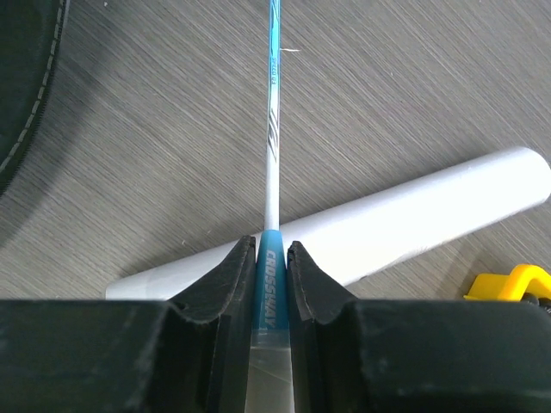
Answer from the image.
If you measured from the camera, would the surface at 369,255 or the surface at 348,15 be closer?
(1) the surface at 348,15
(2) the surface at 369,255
2
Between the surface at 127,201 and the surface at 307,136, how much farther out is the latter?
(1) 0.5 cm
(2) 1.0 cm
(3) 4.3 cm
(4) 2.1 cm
3
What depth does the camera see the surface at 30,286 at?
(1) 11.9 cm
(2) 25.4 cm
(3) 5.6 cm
2
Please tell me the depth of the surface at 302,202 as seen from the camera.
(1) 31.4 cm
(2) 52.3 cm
1
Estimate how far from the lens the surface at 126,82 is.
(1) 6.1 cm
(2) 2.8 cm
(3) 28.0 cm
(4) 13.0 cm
3
